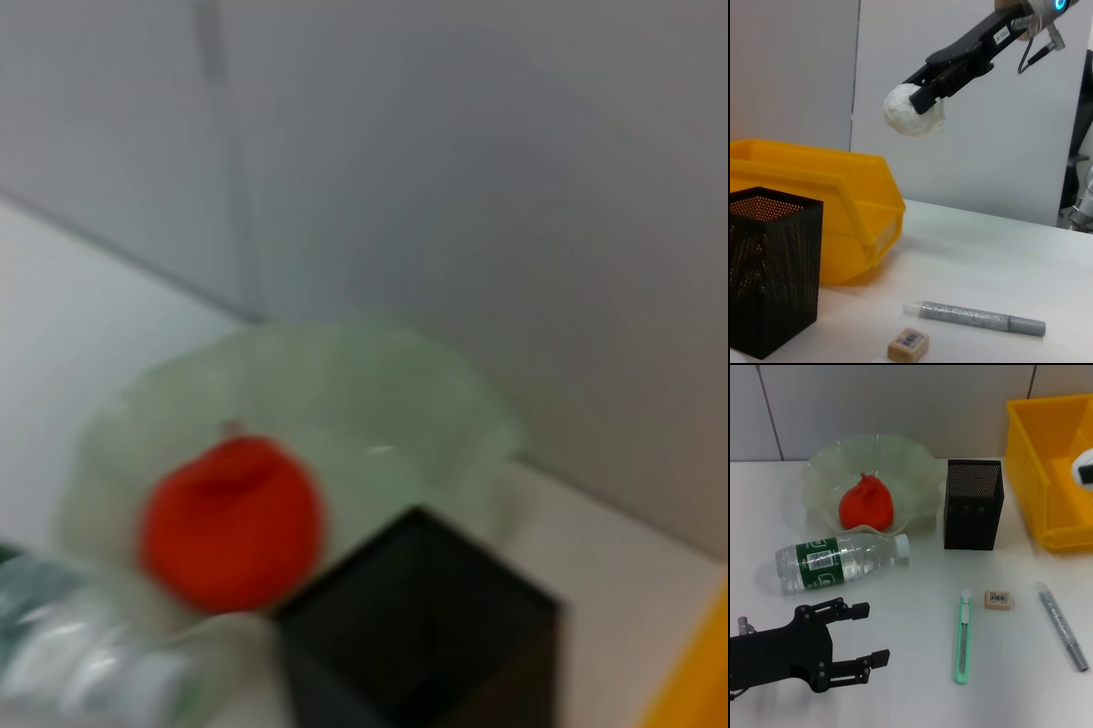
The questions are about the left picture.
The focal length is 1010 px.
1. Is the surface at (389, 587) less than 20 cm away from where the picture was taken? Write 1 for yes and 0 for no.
0
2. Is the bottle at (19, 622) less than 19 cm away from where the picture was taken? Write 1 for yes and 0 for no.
0
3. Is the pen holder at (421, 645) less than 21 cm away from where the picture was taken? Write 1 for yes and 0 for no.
0
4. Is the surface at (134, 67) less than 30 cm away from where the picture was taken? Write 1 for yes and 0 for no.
0
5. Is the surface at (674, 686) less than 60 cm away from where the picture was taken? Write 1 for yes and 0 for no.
1
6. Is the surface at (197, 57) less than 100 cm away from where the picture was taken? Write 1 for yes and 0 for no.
1
